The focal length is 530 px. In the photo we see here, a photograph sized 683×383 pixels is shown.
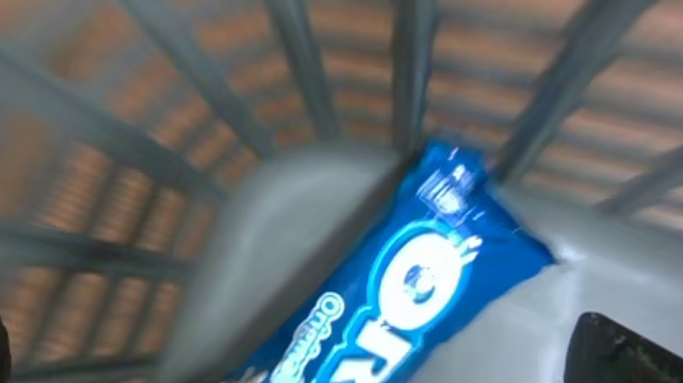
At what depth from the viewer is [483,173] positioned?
0.180m

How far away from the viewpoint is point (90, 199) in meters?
0.142

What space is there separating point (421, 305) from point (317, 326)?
0.106ft

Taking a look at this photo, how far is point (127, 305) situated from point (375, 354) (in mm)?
87

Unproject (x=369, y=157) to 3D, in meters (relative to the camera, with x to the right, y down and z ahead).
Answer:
(0.010, -0.014, 0.214)

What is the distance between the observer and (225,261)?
217 mm

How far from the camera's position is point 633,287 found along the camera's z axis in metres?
0.198

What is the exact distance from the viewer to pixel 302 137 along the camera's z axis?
207mm

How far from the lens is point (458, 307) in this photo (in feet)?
0.555

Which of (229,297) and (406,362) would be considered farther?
(229,297)

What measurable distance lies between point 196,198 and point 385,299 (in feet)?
0.253

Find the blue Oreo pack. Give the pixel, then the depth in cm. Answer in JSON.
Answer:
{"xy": [398, 300], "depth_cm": 16.6}

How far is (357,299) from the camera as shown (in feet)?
0.542

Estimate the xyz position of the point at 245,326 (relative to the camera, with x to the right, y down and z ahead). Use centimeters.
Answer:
(-3.9, 5.4, 21.3)

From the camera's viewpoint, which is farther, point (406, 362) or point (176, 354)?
point (176, 354)

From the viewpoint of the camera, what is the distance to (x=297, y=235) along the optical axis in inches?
8.50

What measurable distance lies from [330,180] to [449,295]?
71 mm
